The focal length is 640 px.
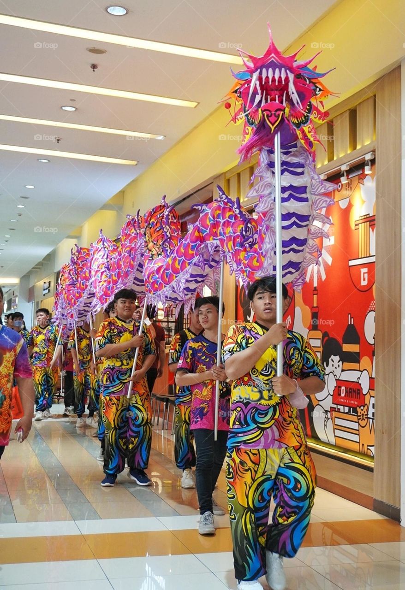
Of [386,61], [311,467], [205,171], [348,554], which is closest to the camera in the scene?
[311,467]

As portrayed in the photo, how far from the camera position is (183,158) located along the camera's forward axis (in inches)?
344

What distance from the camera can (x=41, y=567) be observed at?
11.0 feet

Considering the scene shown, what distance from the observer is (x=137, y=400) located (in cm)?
532

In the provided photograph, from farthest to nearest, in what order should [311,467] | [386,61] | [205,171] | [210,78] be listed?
[205,171] → [210,78] → [386,61] → [311,467]

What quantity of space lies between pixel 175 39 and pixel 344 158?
1833 millimetres

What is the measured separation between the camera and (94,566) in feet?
11.1

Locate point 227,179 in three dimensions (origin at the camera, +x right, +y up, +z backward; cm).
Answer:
(29, 137, -761)

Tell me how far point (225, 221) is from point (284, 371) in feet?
4.34

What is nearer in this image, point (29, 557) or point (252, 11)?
point (29, 557)

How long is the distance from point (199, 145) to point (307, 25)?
301 centimetres

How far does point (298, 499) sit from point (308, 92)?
193 cm

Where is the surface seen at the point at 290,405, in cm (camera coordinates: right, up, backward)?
(42, -52, -305)

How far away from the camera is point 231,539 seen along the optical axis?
12.9 ft

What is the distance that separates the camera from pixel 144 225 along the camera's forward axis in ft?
19.1

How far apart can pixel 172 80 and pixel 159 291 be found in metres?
2.59

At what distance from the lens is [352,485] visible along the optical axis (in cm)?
504

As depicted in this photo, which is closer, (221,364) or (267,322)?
(267,322)

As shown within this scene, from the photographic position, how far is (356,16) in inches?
191

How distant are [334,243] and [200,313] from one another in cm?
174

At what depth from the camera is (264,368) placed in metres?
3.01

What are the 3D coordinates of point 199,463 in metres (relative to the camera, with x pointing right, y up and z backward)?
(-0.02, -1.09, -4.16)

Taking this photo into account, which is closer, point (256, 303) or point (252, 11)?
point (256, 303)
